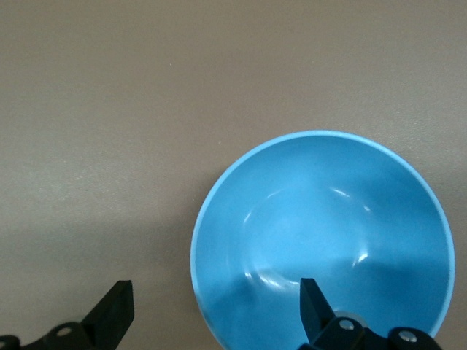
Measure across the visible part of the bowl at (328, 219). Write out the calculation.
Actual span ≈ 13.4 cm
Opposite edges: (192, 240), (452, 240)
Span in pixels = 452 − 192 = 260 px
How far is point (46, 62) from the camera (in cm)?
21.3
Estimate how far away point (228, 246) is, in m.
0.174
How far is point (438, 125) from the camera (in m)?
0.199
